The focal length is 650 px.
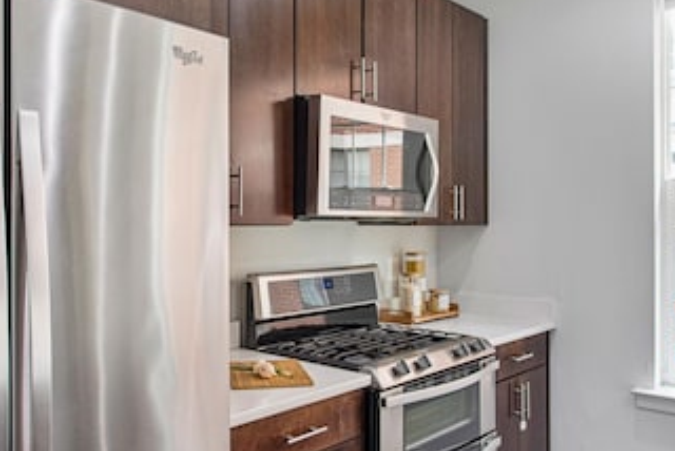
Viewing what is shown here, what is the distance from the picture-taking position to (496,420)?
8.58 feet

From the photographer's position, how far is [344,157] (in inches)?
90.1

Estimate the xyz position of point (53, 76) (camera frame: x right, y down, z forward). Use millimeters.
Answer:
(-508, -265, 1142)

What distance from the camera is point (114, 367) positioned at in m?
1.22

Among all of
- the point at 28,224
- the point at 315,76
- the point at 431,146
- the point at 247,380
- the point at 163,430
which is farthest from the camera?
the point at 431,146

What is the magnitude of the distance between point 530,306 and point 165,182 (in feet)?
7.51

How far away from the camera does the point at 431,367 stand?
7.15ft

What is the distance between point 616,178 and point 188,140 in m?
2.18

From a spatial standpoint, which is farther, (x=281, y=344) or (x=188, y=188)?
(x=281, y=344)

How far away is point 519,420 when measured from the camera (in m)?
2.80

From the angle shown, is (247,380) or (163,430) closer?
(163,430)

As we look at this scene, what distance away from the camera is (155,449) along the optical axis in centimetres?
129

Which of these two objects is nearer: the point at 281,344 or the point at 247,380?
the point at 247,380

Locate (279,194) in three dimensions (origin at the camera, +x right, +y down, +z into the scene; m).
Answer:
(-0.20, -0.10, 2.18)

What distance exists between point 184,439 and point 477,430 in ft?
4.53

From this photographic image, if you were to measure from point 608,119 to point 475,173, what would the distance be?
2.06 ft

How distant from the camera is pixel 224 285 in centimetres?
147

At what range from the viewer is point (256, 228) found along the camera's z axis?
2.49 m

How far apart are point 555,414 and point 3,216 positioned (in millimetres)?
2724

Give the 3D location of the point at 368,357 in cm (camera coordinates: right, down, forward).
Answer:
(10, 43, 213)

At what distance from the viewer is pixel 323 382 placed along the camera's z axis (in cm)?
189

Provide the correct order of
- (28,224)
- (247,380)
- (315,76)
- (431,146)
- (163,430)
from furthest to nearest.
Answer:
(431,146)
(315,76)
(247,380)
(163,430)
(28,224)

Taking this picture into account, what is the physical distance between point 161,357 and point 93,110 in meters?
0.50
